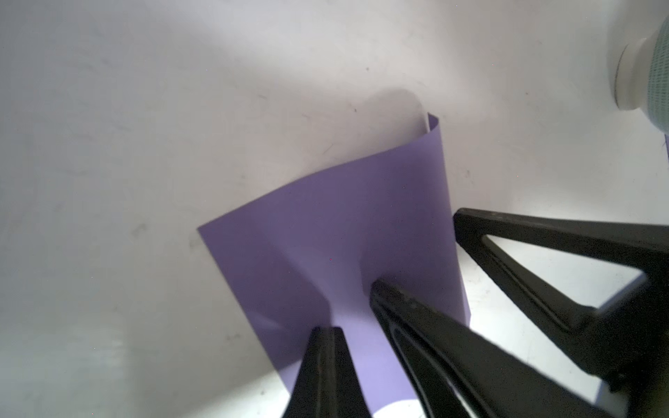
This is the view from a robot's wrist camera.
* **the spot at <227, 119> distance from viewpoint:** 3 inches.
* **farther object (the spot at <364, 403> | the purple square paper at <325, 231>):** The purple square paper at <325, 231>.
* **depth at the spot at <502, 119>:** 5 inches.
* **nearer item, the spot at <177, 311> vs the spot at <452, 68>:** The spot at <177, 311>.
* **the spot at <455, 69> range from camera:** 4 inches.
* **line length the spot at <177, 311> to the purple square paper at <325, 231>:** 2 inches.
* **the spot at <215, 380> camera depth:** 3 inches.
